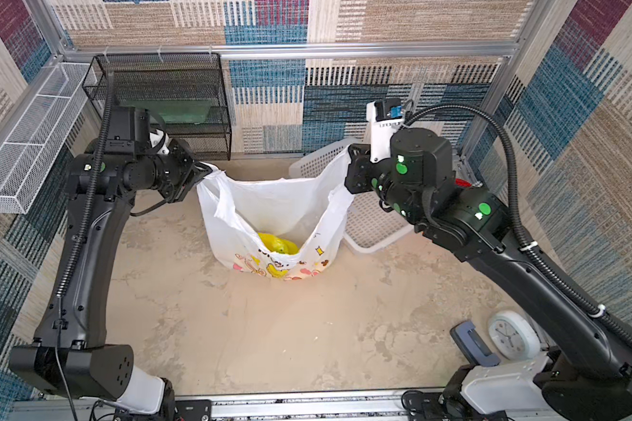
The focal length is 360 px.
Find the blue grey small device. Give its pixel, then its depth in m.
(460, 330), 0.840 m
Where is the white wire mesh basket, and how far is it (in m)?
(9, 183), 0.713 m
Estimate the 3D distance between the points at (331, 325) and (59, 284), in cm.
63.2
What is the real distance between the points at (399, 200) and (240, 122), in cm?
77.5
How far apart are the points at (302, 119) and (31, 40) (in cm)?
74.2
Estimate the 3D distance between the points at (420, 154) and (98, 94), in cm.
83.0
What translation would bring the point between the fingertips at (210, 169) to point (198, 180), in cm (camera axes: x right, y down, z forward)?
-1.2, 2.3, -5.3
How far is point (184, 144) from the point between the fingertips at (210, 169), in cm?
9.8
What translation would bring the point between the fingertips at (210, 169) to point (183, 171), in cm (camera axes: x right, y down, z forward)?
-2.7, 1.0, -9.8
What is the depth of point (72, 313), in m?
0.41
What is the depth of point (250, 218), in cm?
91.8
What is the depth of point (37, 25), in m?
0.88
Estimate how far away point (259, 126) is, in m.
1.19
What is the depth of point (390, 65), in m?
1.03
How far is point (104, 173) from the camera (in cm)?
46.3
